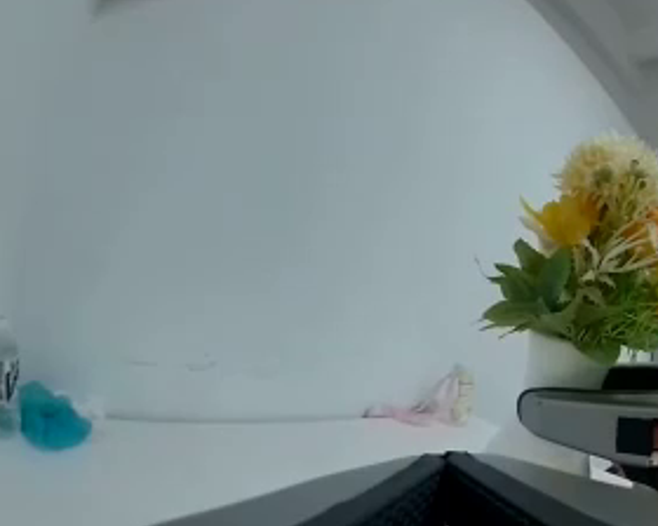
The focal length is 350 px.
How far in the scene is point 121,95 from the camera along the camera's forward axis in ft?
2.260

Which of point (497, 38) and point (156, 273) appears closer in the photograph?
point (156, 273)

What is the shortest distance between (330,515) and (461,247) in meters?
1.065

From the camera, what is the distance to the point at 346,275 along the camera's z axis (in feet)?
2.959

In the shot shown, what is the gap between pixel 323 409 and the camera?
884mm

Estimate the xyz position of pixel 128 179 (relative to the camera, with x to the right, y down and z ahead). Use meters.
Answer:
(-0.410, -0.165, 0.709)

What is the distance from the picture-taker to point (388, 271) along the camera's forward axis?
947 mm

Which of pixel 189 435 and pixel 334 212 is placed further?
pixel 334 212

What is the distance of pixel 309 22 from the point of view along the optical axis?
32.60 inches

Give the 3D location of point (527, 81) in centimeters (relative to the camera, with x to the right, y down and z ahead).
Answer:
(74.3, -74.2, 116.2)

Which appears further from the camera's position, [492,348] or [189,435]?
[492,348]

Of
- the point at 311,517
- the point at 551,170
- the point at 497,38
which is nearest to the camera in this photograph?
the point at 311,517

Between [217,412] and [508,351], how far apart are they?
3.208ft

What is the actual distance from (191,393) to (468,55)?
4.169 feet

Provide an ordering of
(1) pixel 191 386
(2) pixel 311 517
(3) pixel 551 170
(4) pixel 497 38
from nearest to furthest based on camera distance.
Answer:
(2) pixel 311 517 → (1) pixel 191 386 → (4) pixel 497 38 → (3) pixel 551 170

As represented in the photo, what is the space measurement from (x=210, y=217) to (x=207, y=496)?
52.8 cm

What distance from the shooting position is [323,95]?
0.857 meters

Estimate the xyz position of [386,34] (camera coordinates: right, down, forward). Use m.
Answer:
(0.133, -0.657, 0.913)

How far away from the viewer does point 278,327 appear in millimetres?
839

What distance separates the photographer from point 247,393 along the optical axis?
2.670ft

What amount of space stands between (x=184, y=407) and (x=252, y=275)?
324 mm

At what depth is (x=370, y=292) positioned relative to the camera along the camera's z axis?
0.929 meters

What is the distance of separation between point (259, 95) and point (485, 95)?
0.762 meters
